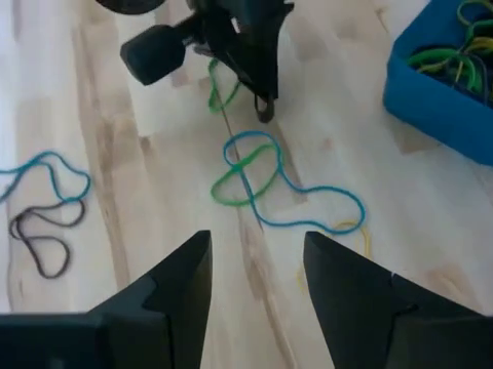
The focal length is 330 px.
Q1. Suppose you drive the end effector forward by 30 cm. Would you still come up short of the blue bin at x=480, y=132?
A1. no

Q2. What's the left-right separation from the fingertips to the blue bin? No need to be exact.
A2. right by 17 cm

